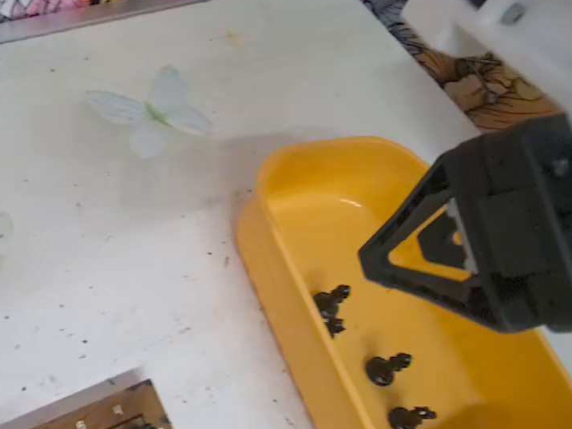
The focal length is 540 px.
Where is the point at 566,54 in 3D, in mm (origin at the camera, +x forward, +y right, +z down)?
(238, 90, -52)

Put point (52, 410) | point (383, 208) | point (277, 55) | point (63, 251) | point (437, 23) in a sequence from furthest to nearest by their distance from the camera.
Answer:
point (277, 55)
point (383, 208)
point (63, 251)
point (52, 410)
point (437, 23)

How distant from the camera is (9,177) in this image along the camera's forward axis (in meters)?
0.38

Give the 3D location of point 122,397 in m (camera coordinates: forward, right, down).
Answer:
(0.325, -0.100, 0.108)

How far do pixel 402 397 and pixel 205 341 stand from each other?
0.15 metres

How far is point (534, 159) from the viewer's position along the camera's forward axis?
0.21 metres

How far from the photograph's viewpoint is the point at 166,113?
49.0cm

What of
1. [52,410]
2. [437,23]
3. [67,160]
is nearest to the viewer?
[437,23]

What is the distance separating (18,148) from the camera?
1.296 feet

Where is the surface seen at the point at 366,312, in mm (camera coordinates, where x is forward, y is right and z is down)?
(470, 55, 72)

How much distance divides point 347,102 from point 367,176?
126 millimetres

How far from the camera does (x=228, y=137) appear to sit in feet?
1.67

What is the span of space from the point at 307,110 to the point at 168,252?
8.94 inches

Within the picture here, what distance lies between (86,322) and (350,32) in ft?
1.51

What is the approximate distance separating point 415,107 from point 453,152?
1.406ft

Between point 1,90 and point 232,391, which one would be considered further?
point 1,90

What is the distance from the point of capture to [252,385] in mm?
392

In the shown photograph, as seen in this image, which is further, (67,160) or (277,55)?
(277,55)

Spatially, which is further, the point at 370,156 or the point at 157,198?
the point at 370,156

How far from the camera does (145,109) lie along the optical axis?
0.48m

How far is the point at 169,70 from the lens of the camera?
1.704ft

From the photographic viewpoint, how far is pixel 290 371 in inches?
15.94

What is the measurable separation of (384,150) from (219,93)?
0.505 ft
